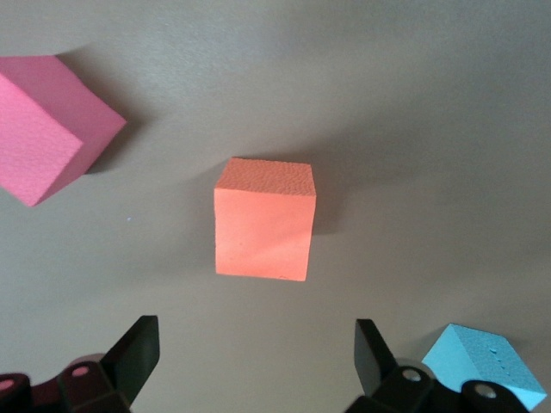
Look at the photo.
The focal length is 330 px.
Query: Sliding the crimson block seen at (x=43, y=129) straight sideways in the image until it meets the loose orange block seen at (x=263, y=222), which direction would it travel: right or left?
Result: right
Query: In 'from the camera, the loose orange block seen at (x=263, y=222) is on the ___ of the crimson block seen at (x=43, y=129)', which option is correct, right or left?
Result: right
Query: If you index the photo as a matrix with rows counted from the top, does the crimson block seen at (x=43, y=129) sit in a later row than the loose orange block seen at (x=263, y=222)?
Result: no
